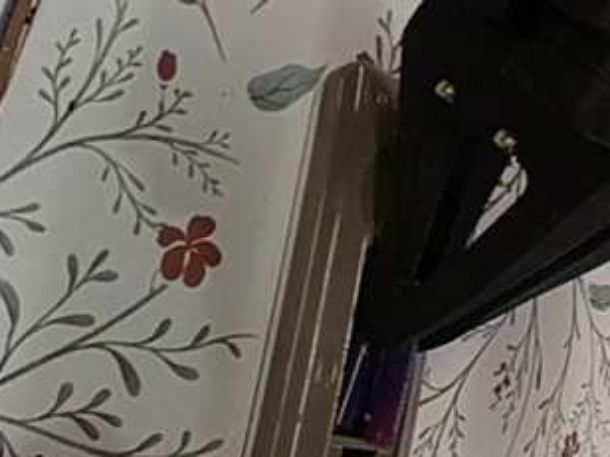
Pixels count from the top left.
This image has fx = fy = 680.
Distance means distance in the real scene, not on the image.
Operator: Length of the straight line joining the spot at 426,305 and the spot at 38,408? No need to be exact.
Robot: roughly 94 millimeters
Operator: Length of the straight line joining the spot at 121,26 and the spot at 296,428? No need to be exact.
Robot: roughly 113 millimeters
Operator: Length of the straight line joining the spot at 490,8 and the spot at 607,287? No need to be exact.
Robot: roughly 212 millimeters
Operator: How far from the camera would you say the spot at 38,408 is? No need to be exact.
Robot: roughly 147 millimeters
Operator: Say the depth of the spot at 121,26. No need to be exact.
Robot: roughly 167 millimeters
